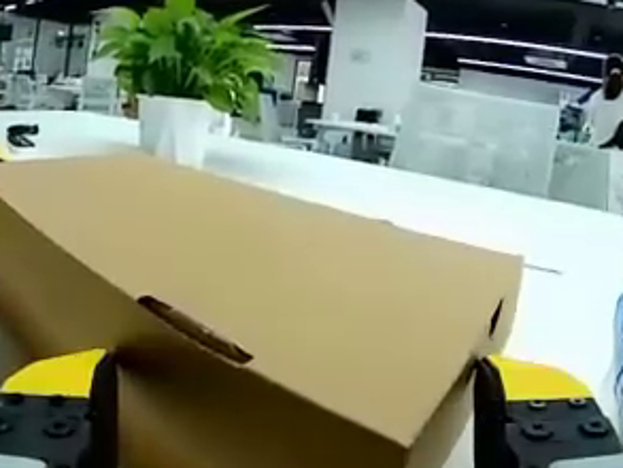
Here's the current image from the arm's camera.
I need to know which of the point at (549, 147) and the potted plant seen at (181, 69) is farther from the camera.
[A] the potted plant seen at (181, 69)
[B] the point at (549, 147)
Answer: B
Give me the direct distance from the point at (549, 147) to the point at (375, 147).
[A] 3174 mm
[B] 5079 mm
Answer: A
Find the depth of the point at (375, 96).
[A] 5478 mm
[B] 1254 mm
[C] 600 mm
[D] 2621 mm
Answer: A
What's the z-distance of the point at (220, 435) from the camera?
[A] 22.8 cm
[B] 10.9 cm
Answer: B
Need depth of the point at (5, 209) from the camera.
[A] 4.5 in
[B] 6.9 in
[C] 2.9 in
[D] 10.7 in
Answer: B
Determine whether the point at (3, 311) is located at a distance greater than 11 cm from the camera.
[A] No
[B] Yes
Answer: B
